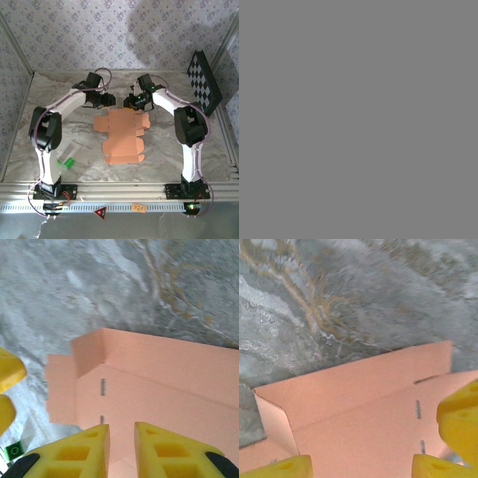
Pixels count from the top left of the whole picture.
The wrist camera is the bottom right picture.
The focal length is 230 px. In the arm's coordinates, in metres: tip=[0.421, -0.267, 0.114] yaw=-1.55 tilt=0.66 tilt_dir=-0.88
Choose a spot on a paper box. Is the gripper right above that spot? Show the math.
Paper box: pixel (361, 434)
Going straight down, the gripper lands at: (295, 421)
Offset right in the image ≈ 0.059 m
Offset up in the image ≈ -0.018 m
Image right, in the arm's axes = (cos(yaw), sin(yaw)) = (cos(-1.55), sin(-1.55)) = (0.021, -1.000)
Image up, in the arm's axes = (-sin(yaw), cos(yaw)) = (1.000, 0.021)
Move = offset right * image right + offset up * image up = 0.059 * (0.021, -1.000) + (-0.018) * (1.000, 0.021) = (-0.017, -0.059) m
Target = tip + move = (0.421, -0.267) + (-0.017, -0.059) = (0.404, -0.326) m
Length of the move = sqrt((-0.017)^2 + (-0.059)^2) = 0.061 m
Lined up (within 0.02 m)? 0.061 >= 0.02, so no
